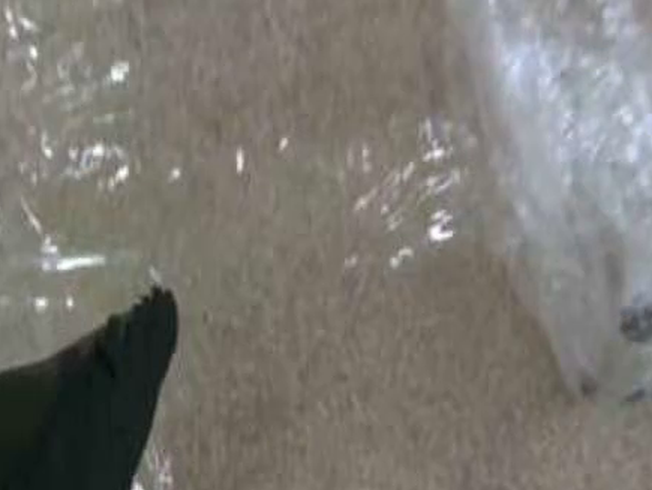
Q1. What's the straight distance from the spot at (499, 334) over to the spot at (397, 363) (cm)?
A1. 3.5

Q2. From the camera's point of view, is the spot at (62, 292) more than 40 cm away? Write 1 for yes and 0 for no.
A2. 0

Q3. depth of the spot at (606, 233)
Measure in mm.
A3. 246

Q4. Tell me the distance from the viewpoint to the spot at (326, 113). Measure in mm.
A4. 261

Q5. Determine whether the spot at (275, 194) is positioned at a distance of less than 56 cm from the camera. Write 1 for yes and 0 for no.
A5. 1

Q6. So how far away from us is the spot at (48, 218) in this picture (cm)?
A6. 26.1

